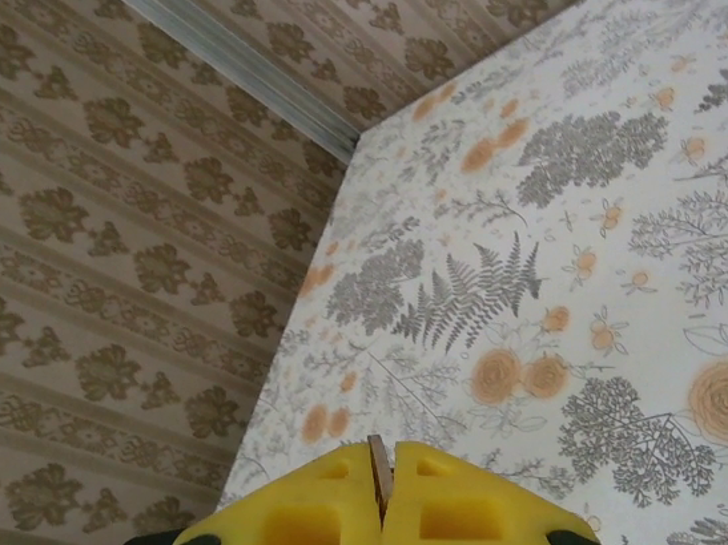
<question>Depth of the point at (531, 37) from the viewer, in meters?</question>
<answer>About 0.535 meters</answer>
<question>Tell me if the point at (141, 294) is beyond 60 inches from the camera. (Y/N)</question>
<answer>N</answer>
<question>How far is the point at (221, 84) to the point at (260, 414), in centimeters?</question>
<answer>About 47.1 centimeters</answer>
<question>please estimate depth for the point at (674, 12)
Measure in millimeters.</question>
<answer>About 388 millimeters</answer>
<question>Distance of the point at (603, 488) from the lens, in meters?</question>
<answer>About 0.263 meters</answer>
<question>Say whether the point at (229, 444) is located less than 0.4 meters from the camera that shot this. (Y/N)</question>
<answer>N</answer>
